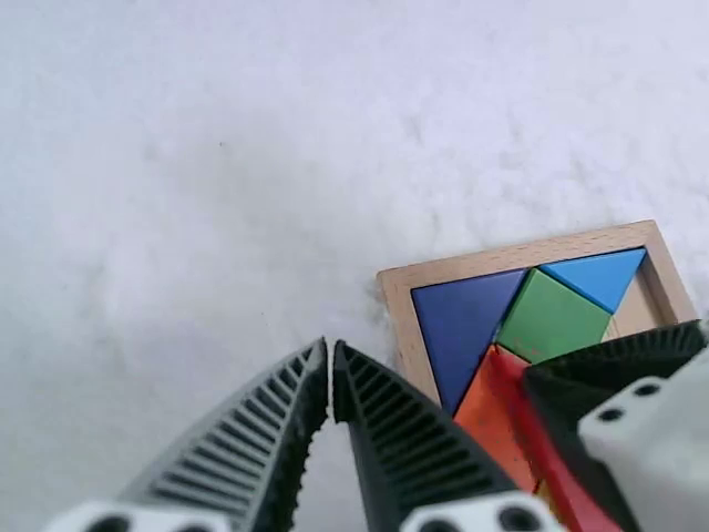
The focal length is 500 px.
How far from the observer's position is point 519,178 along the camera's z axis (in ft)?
0.71

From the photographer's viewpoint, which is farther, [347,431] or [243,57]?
[243,57]

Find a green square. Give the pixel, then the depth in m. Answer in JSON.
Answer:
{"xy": [551, 317], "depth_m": 0.187}

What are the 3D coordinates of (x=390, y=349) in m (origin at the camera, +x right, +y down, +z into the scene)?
(0.013, 0.031, 0.184)

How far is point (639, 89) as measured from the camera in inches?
9.47

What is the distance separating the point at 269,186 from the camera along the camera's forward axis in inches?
7.88

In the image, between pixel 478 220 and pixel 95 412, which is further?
pixel 478 220

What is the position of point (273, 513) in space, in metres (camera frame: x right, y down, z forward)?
(-0.013, 0.040, 0.081)

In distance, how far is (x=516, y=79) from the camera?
0.23m

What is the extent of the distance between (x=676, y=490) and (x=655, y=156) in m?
0.19

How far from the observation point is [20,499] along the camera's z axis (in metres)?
0.15

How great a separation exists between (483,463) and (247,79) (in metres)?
0.19

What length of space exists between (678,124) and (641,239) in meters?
0.07

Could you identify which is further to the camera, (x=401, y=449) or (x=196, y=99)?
(x=196, y=99)

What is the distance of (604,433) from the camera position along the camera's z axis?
99 millimetres

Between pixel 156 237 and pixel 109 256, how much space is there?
18 millimetres

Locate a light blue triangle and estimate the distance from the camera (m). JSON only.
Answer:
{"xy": [598, 276], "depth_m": 0.195}

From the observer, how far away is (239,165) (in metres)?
0.20

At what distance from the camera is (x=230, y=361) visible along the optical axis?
0.576 ft

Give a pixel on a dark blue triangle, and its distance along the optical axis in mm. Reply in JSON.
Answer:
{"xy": [460, 321], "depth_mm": 183}
